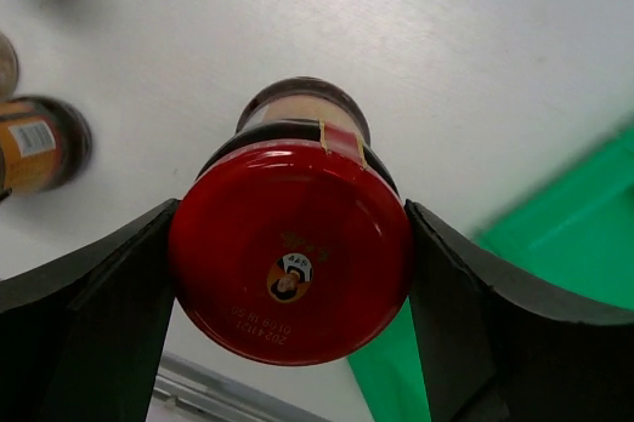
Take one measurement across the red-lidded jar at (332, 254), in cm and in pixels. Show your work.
Actual span ≈ 6.4 cm
Opposite edges: (207, 165), (401, 304)
Apparent span = √((401 − 207)² + (304 − 165)²) = 239 px
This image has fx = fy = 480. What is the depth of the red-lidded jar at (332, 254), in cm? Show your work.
Depth = focal length × actual span ÷ apparent span = 480 × 6.4 ÷ 239 = 12.9 cm
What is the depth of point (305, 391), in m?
0.370
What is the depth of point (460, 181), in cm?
33.9
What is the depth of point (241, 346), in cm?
13.1
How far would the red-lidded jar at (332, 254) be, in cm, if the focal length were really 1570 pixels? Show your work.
Depth = focal length × actual span ÷ apparent span = 1570 × 6.4 ÷ 239 = 42.0 cm
